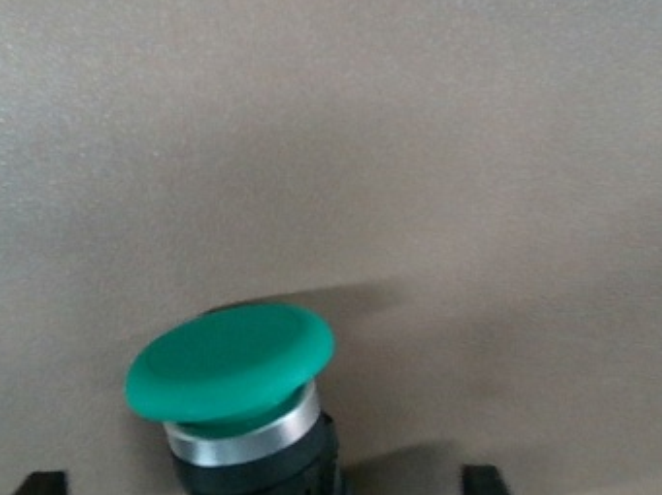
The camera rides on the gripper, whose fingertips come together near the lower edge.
[INFO] end effector aim correction toward the green button: Left 0.5 cm and up 3.7 cm.
